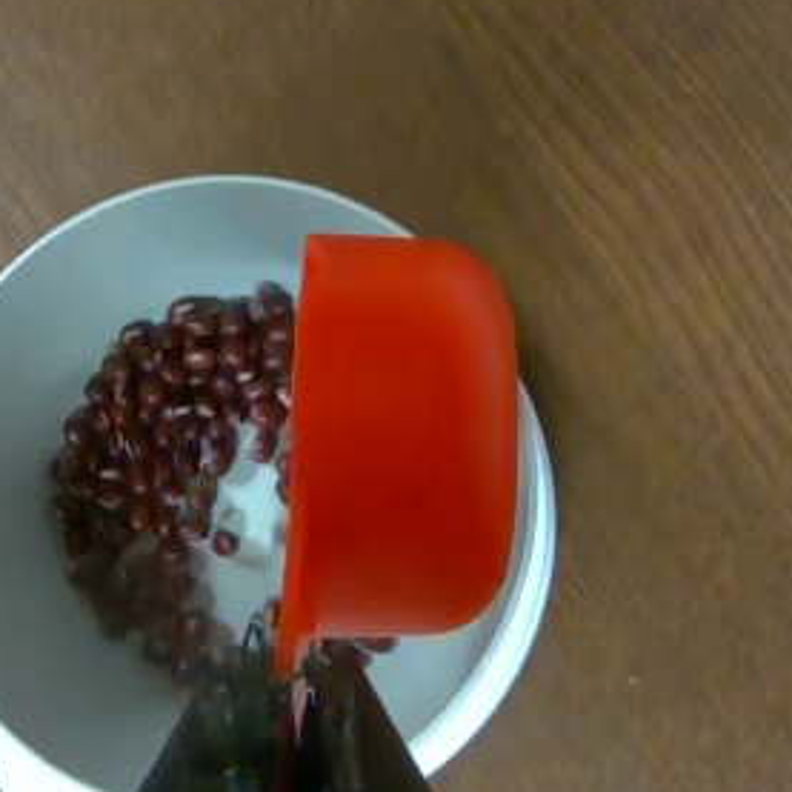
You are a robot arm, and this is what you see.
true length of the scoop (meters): 0.051
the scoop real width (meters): 0.028
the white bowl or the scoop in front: scoop
